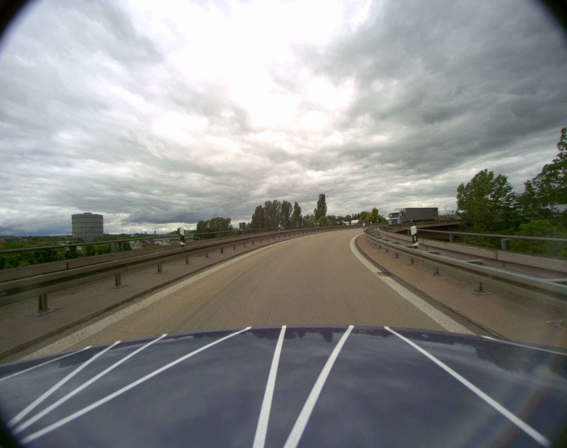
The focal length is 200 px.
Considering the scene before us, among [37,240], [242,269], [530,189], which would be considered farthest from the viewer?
[530,189]

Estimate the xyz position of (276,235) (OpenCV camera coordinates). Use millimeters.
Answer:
(-715, 793, 17149)

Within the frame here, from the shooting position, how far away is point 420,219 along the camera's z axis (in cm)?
4649

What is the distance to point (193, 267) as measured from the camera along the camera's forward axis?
23.8ft

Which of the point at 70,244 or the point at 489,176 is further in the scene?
the point at 489,176

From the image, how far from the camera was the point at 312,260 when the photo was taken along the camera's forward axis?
347 inches

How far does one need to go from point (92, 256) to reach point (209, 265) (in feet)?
173

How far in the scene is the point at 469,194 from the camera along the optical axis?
49.1 meters

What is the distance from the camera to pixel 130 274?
15.2 feet

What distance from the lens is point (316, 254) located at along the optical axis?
404 inches

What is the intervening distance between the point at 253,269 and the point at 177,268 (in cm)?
278

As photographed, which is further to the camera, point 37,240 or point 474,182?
point 474,182

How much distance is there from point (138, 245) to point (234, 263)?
338cm

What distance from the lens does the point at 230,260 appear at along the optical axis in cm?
882

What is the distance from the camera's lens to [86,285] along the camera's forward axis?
3752 millimetres

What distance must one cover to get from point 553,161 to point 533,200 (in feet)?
27.3

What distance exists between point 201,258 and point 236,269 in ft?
9.48

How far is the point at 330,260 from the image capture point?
871cm

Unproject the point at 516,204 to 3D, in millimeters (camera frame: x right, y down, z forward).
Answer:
(50072, -4745, 43059)

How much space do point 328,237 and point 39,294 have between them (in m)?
18.9

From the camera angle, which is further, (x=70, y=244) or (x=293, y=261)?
(x=70, y=244)

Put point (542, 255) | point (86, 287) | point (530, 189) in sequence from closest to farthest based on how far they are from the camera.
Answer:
1. point (86, 287)
2. point (542, 255)
3. point (530, 189)

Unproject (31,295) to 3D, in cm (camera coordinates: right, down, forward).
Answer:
(-376, 103, 295)
